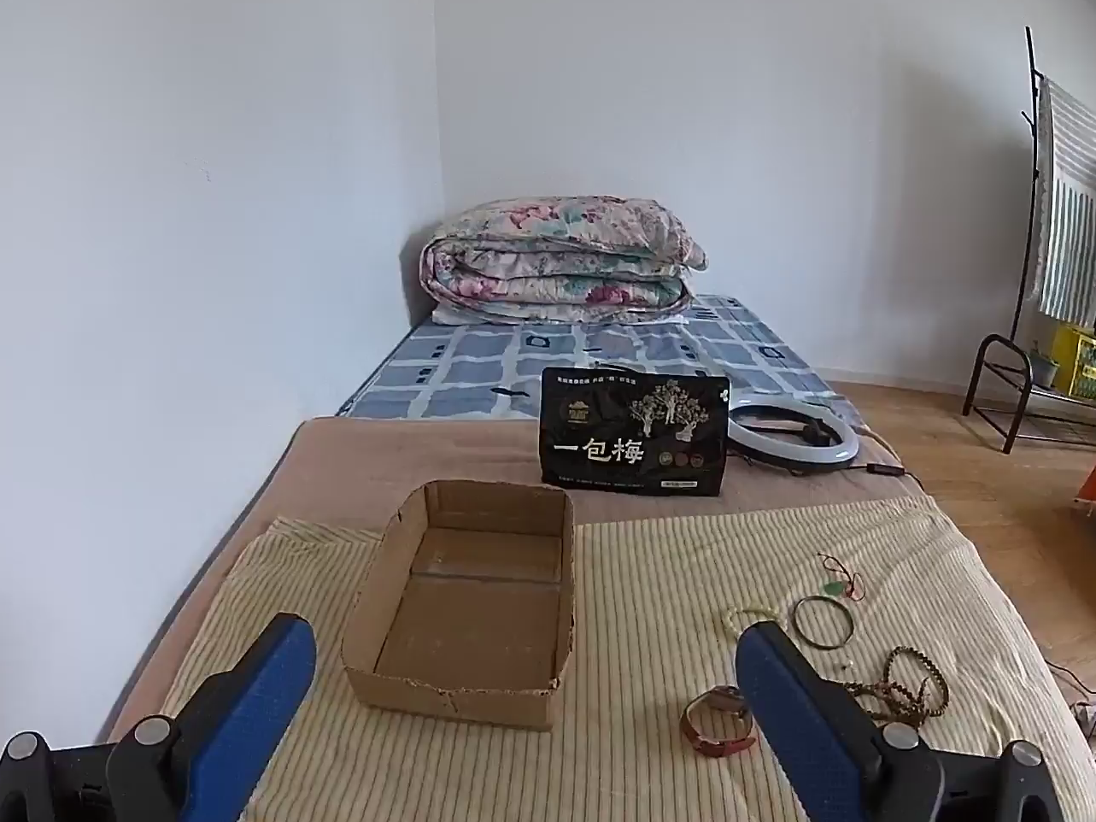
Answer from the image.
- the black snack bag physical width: 5.8 inches
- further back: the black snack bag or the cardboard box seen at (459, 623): the black snack bag
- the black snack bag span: 8.9 inches
